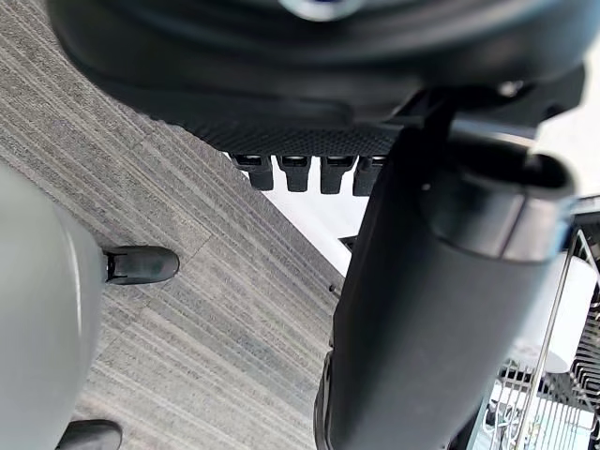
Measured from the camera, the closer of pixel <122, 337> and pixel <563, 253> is pixel <563, 253>.
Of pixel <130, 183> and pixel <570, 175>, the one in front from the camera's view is pixel <570, 175>.
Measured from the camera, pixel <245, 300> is 62.1 centimeters away.
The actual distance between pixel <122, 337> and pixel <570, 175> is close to 63.4 centimeters.
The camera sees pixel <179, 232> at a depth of 56.1 centimeters.
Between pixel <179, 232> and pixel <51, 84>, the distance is 32.2 centimeters.
